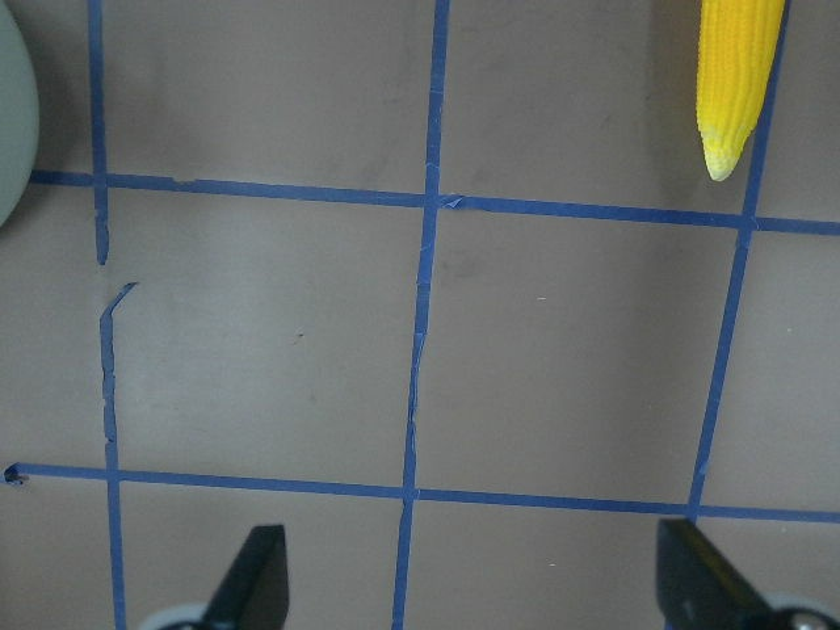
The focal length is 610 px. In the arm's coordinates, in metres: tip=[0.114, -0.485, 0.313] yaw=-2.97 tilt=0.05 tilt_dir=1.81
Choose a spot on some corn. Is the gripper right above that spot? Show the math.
Corn: pixel (739, 29)
Going straight down, the gripper lands at: (439, 329)
Gap right in the picture ≈ 0.190 m
Gap up in the picture ≈ 0.195 m
Picture right, in the arm's axes = (cos(yaw), sin(yaw)) = (cos(-2.97), sin(-2.97)) = (-0.985, -0.171)
Picture up, in the arm's axes = (-sin(yaw), cos(yaw)) = (0.171, -0.985)
Move = gap right × picture right + gap up × picture up = 0.190 × (-0.985, -0.171) + 0.195 × (0.171, -0.985) = (-0.154, -0.225) m
New position = tip + move = (0.114, -0.485) + (-0.154, -0.225) = (-0.040, -0.710) m
Distance to move = √((-0.154)² + (-0.225)²) = 0.273 m
Lined up (within 0.02 m)? 0.273 ≥ 0.02, so no
